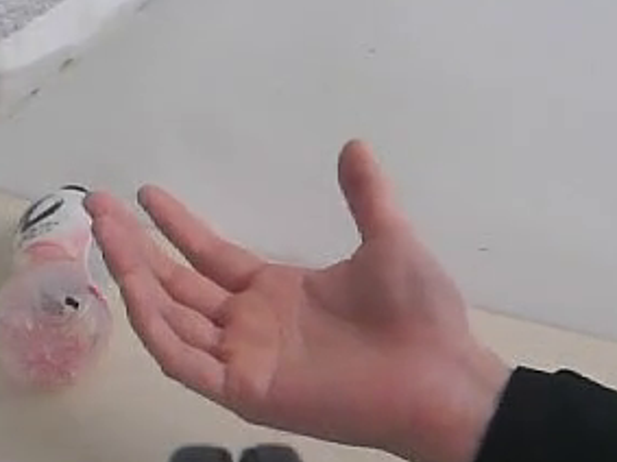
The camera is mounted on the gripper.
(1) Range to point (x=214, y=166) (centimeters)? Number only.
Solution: 76.1
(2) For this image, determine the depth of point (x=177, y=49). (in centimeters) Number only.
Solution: 73.3
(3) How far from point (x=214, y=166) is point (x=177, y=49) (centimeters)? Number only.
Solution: 8.7
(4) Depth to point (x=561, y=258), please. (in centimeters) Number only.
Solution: 70.0
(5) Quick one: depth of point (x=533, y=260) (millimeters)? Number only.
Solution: 707
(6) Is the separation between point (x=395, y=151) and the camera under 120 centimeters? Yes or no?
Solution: Yes.
